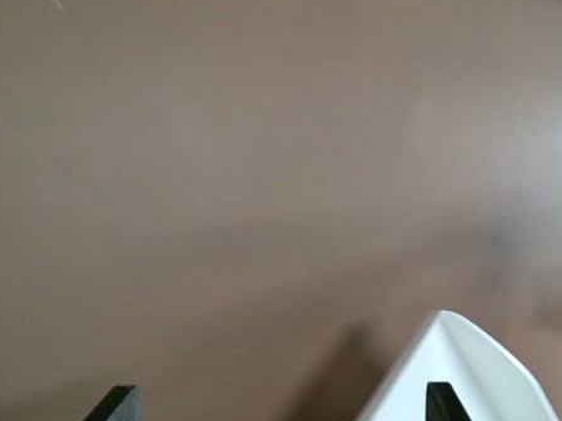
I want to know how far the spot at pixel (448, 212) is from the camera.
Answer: Approximately 0.532 metres.
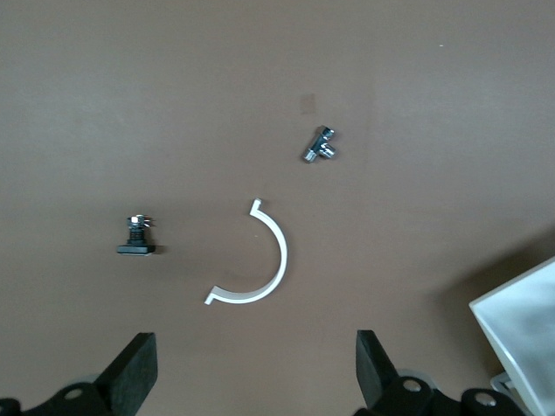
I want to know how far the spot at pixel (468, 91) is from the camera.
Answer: Approximately 0.505 metres.
